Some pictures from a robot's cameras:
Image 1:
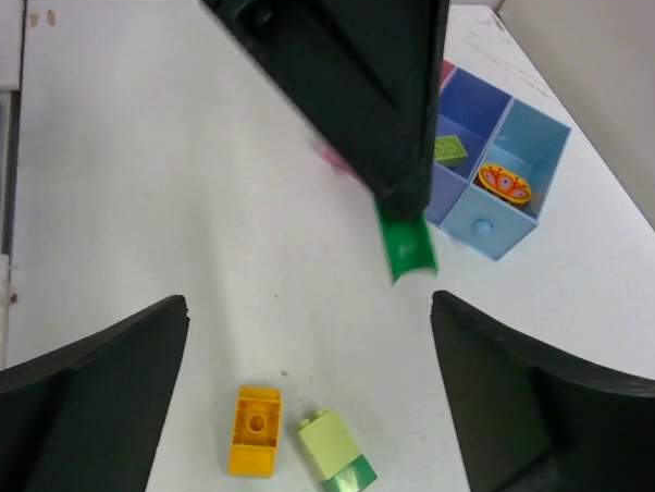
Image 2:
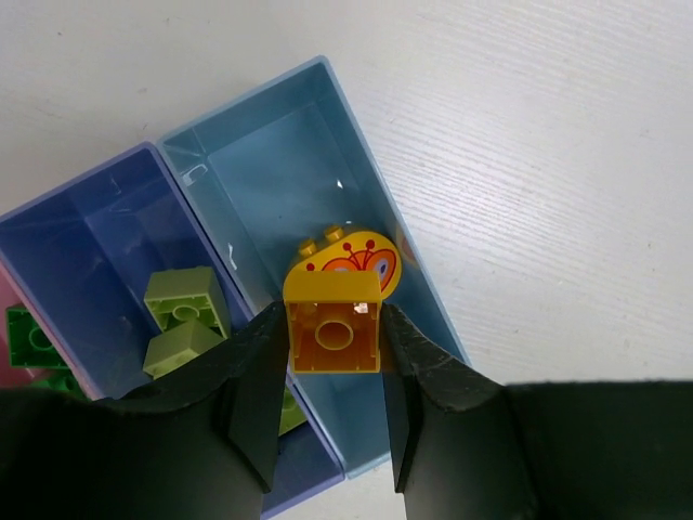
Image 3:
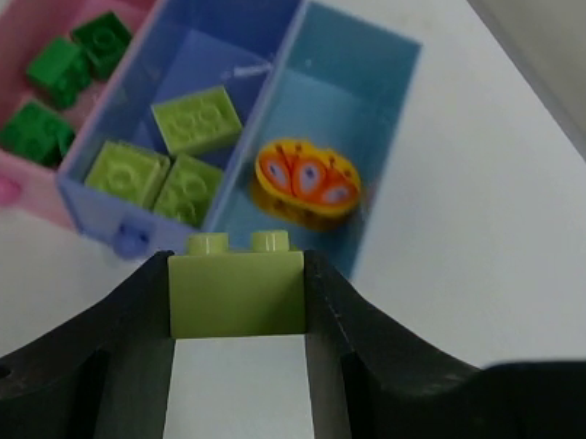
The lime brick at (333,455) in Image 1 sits 306 mm from the camera.
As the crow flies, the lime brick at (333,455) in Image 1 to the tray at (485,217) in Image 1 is 262 mm.
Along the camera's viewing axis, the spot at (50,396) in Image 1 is 75 mm out.
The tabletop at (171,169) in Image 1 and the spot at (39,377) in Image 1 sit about 394 mm from each other.
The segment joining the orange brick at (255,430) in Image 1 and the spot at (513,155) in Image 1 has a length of 450 mm.
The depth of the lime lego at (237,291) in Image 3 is 134 mm.
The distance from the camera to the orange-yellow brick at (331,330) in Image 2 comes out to 146 mm.
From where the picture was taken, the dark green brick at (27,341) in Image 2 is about 216 mm away.
